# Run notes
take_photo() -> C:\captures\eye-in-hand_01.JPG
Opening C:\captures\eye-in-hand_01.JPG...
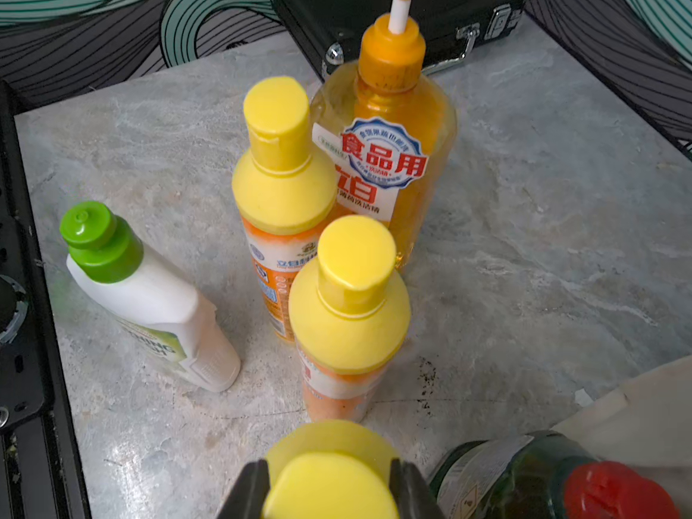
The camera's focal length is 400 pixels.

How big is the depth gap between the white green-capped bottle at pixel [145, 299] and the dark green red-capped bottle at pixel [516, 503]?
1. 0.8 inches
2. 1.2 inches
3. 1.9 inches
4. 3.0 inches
2.
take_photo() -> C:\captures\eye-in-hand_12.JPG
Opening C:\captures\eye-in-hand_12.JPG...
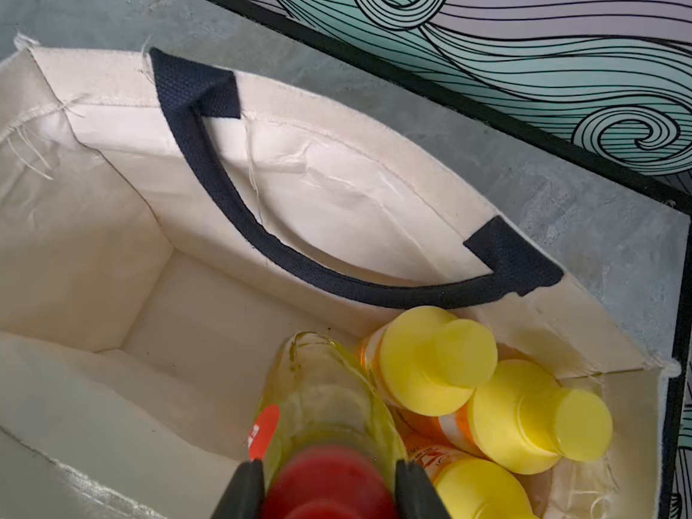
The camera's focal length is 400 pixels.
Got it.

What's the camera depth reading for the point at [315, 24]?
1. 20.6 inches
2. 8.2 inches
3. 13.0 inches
1.
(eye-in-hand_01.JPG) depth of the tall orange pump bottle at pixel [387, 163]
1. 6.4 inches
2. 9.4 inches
2.
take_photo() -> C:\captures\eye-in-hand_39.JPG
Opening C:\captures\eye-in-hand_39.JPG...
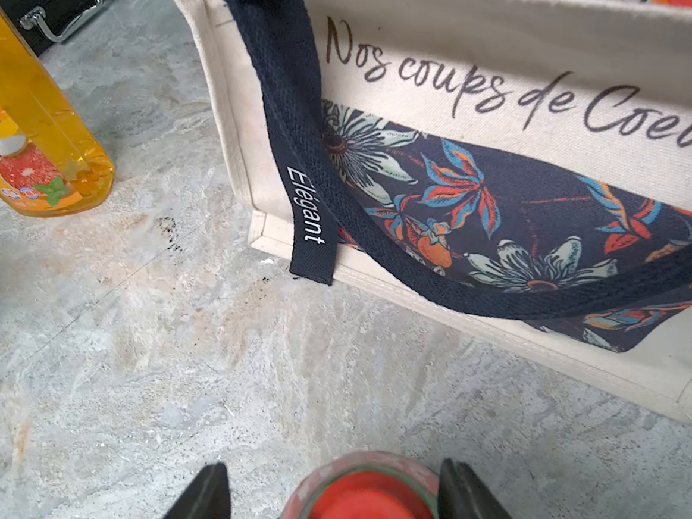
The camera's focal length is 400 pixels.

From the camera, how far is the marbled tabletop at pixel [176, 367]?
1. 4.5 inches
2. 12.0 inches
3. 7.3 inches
2.
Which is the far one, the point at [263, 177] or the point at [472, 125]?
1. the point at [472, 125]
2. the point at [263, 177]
2.
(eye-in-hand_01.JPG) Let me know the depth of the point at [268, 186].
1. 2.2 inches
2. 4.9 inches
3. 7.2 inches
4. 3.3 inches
3.
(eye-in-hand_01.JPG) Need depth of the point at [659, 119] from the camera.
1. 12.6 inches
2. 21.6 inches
2.
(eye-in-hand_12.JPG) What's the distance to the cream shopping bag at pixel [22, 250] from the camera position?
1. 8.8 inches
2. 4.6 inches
1.
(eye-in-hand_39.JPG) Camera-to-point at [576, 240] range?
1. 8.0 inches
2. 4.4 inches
1.
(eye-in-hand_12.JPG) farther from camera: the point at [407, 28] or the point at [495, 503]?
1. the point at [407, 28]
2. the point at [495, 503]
1.
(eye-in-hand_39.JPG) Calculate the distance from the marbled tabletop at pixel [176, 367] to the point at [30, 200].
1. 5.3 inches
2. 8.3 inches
2.
